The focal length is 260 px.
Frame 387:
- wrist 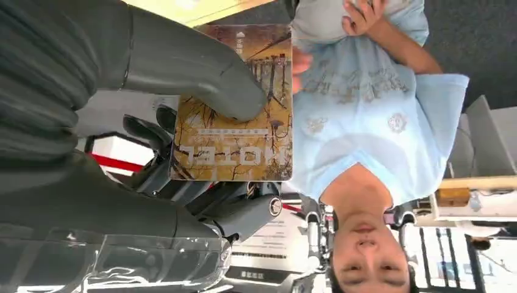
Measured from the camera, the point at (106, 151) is 116.6 inches away.
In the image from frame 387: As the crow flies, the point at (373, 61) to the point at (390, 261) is 17.6 inches.
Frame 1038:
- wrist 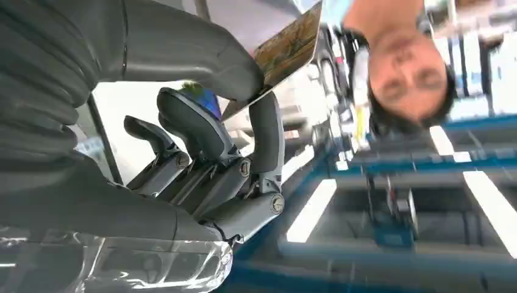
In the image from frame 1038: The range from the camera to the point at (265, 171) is 5.0 inches.
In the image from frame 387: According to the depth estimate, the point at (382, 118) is 23.5 inches from the camera.
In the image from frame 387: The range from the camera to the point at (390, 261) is 19.8 inches.
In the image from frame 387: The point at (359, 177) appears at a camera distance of 23.8 inches.
